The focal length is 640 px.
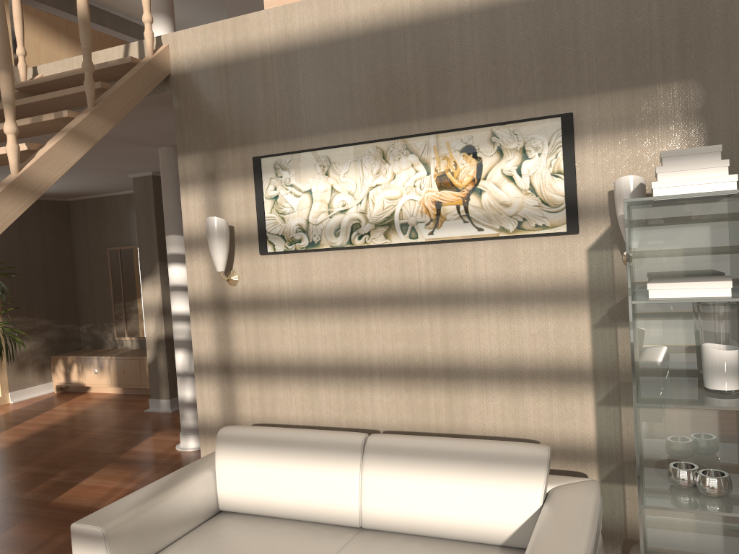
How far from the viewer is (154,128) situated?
4.30 metres

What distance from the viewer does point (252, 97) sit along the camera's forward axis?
3.19m

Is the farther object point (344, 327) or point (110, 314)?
point (110, 314)

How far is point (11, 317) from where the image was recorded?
745cm

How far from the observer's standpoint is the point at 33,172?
2593mm

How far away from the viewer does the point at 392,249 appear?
9.67ft

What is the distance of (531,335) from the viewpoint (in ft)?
8.92

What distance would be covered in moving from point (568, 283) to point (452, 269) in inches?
19.6

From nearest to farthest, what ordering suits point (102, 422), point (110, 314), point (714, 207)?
point (714, 207), point (102, 422), point (110, 314)

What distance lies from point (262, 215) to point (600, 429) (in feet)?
6.04

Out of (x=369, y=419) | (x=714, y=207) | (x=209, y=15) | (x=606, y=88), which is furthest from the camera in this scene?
(x=209, y=15)

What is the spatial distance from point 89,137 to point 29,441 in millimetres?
3911

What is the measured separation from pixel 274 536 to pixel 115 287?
6256 millimetres

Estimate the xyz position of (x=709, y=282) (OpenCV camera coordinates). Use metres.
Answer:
(1.02, 0.02, 1.92)

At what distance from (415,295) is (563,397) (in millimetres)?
776

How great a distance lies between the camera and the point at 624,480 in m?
2.61

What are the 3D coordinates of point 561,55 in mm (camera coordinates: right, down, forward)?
(778, -901, 2597)

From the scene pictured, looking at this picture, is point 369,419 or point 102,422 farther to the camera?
point 102,422

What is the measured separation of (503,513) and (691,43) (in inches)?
74.2

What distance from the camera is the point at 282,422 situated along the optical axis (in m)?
3.25

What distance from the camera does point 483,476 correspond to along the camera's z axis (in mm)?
2360

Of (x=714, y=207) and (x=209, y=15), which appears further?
(x=209, y=15)

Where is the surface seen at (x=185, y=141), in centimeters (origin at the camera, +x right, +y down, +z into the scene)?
(-97, -71, 337)
